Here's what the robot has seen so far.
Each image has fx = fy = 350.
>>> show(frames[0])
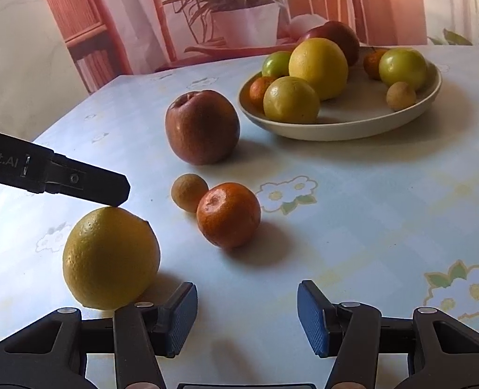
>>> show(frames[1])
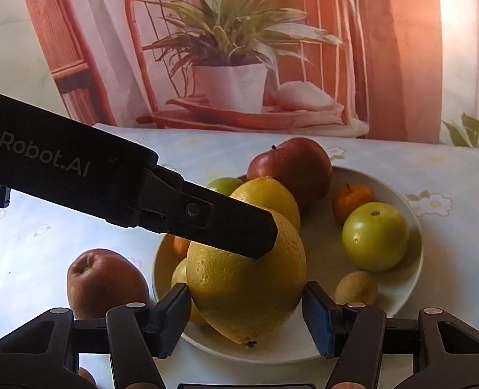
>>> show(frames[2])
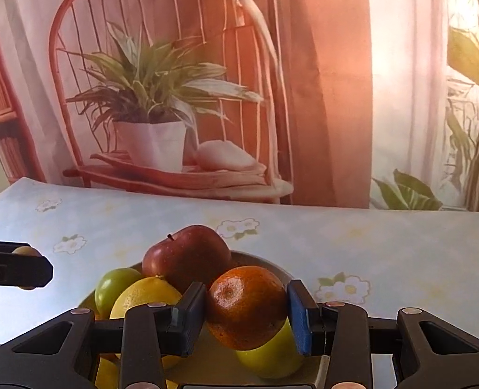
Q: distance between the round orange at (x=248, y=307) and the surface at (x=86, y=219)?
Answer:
36.9 cm
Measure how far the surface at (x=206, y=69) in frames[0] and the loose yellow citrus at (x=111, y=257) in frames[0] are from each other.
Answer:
43.1 cm
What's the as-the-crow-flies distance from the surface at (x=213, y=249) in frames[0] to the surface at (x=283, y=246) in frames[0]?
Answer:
4.5 cm
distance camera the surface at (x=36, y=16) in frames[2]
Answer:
46.9 cm
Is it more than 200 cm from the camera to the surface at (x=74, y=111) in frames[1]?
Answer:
No
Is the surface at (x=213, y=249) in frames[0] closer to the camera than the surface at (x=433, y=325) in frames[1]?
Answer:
No
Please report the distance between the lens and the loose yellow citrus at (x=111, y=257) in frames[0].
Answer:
17.3 cm
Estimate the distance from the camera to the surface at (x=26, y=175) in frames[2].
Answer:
70.0 cm
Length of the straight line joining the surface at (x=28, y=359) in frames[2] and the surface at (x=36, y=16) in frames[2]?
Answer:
61.3 cm
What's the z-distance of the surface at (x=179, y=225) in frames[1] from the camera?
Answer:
10.7 cm
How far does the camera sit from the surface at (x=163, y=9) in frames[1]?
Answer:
51.7 cm
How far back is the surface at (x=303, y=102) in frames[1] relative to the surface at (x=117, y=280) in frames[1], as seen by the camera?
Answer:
29.4 cm
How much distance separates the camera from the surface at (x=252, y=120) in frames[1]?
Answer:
57.1 cm
